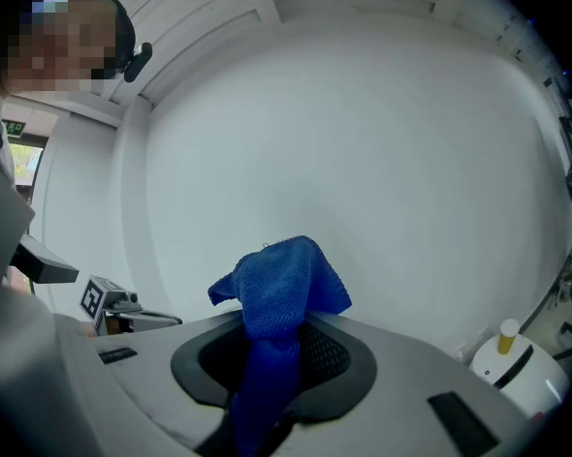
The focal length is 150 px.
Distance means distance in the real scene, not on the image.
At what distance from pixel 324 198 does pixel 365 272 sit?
38.5 centimetres

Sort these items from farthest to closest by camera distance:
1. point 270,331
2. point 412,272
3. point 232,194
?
point 232,194 → point 412,272 → point 270,331

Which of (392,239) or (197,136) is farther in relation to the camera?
(197,136)

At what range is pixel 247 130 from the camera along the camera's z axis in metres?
0.747

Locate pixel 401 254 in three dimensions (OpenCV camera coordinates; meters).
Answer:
(0.526, 0.110, 0.568)

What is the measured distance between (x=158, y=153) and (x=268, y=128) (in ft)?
3.443

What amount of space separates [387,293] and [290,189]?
0.674m

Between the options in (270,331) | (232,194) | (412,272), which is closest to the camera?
(270,331)

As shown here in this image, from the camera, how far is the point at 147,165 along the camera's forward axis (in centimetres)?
100.0

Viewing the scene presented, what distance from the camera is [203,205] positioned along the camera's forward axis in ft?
2.635

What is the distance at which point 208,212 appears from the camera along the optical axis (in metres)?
0.791

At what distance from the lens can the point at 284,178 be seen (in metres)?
0.692

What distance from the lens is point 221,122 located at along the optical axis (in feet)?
2.602

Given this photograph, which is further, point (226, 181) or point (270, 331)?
point (226, 181)

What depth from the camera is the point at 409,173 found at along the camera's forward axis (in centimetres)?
56.3

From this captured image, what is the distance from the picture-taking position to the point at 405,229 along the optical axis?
1.859 ft

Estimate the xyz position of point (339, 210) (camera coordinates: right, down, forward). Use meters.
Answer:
(0.240, -0.081, 0.638)

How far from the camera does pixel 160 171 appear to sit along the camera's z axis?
0.936 meters

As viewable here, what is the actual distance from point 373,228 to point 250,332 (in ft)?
2.202

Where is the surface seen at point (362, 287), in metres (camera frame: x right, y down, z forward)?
(0.352, 0.266, 0.608)

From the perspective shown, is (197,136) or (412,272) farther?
(197,136)

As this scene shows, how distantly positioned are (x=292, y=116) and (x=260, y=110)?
0.207 m

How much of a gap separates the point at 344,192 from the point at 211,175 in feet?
2.419
